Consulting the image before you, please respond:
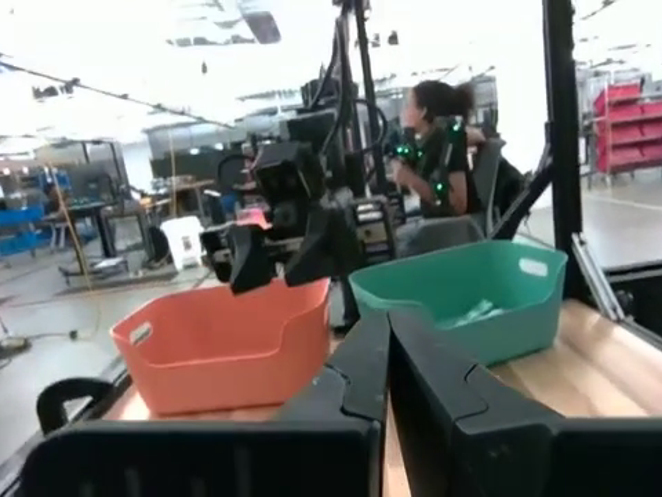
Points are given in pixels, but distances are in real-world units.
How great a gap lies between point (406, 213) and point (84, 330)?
10.475 feet

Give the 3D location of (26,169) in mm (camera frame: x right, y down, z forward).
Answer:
(-3362, -877, 5039)

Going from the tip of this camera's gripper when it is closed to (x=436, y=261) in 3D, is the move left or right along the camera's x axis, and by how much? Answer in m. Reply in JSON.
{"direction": "right", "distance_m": 0.153}

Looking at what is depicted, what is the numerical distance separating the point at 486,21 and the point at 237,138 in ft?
9.82

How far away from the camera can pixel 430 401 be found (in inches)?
2.68

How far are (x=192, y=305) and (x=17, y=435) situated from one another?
2376mm

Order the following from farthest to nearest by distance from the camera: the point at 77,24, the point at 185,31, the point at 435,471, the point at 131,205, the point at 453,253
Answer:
the point at 131,205 > the point at 185,31 > the point at 77,24 > the point at 453,253 > the point at 435,471

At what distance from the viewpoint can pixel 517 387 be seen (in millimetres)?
518

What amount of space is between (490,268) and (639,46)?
5539 millimetres

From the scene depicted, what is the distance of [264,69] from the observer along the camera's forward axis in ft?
16.45

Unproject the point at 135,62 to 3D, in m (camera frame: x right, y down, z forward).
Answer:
(-2.114, -2.014, 4.917)

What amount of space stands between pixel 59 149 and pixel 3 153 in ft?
1.80

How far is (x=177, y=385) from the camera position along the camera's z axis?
22.02 inches

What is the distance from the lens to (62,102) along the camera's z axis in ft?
16.23

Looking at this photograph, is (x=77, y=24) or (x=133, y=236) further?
(x=133, y=236)

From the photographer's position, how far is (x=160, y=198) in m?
5.37

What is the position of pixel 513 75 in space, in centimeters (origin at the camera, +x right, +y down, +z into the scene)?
(189.7, -179.4, 455.2)

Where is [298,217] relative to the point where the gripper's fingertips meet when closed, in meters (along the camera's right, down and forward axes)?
(-0.044, -0.049, 0.309)

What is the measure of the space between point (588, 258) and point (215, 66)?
197.57 inches

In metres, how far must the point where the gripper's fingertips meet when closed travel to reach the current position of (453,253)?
0.63

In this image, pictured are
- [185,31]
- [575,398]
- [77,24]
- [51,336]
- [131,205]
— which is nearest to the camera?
[575,398]

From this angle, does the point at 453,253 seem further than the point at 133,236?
No

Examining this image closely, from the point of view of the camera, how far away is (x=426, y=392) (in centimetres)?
6.9

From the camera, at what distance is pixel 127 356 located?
55.9cm

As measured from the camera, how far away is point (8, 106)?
4.84m

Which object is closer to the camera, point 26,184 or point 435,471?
point 435,471

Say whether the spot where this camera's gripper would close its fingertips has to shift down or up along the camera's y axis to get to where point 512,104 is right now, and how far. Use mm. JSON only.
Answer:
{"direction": "up", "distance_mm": 1518}
